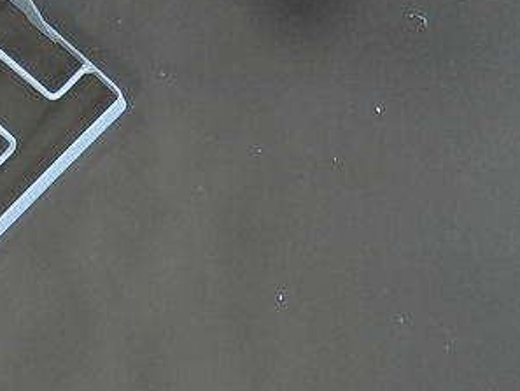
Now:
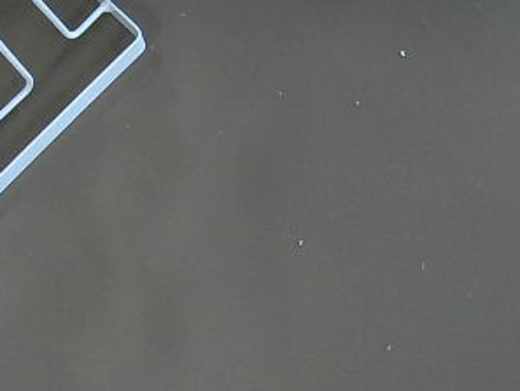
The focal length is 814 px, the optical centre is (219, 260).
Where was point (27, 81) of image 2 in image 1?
[9, 142]
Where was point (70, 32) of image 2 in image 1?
[52, 94]
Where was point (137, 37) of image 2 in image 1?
[118, 97]
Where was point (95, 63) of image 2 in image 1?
[78, 121]
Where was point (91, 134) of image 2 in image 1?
[74, 192]
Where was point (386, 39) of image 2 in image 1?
[361, 95]
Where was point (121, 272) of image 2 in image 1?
[104, 329]
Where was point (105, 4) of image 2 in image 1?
[86, 66]
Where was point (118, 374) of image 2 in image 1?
out of view
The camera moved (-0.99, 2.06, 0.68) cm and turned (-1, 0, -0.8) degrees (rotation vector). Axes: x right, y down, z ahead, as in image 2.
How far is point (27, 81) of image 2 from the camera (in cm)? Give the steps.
In image 1: (9, 142)
Lens distortion: small
Without the rotation = (9, 142) rotated by (1, 0, 0.8) degrees = (10, 125)
Shift in y = 125 − 81 = 44 px
Pixels from centre = 125 − 260 = -135 px
Depth = (focal length × move down − pixels from centre × move ahead) ÷ shift = (814 × 2.06 − (-135) × 0.68) ÷ 44 = (1676.84 − (-91.8)) ÷ 44 = 1768.64 ÷ 44 = 40.2 cm
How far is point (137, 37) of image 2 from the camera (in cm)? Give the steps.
In image 1: (118, 97)
Lens distortion: small
Without the rotation = (118, 97) rotated by (1, 0, 0.8) degrees = (120, 81)
Shift in y = 81 − 37 = 44 px
Pixels from centre = 81 − 260 = -179 px
Depth = (focal length × move down − pixels from centre × move ahead) ÷ shift = (814 × 2.06 − (-179) × 0.68) ÷ 44 = (1676.84 − (-121.72)) ÷ 44 = 1798.56 ÷ 44 = 40.9 cm
